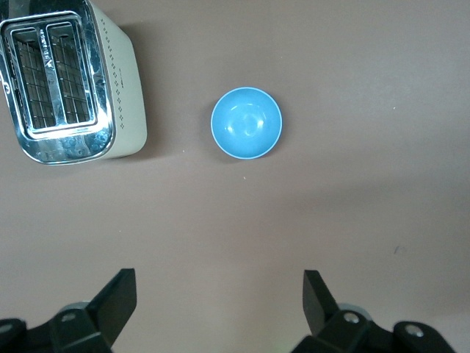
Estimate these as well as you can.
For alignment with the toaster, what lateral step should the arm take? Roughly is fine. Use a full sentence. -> The side-to-side move that centers the gripper on the toaster is 251 mm to the left.
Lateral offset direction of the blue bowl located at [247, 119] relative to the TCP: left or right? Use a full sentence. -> To grasp the blue bowl, the jaws have to slide right.
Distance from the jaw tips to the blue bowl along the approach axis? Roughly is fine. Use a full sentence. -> Only counting the approach direction, the blue bowl is forward of the fingertip plane by 422 mm.
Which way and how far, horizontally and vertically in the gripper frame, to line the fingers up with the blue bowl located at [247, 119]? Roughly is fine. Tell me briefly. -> You'd move 29 mm to the right and 146 mm up.
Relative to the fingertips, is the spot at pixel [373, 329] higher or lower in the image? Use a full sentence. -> In the image, the spot at pixel [373, 329] appears lower than the fingertips.
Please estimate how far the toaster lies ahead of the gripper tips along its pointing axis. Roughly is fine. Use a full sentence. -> Along the tool axis, the toaster sits beyond the tool tip by 292 mm.
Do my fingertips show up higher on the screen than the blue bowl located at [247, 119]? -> No.
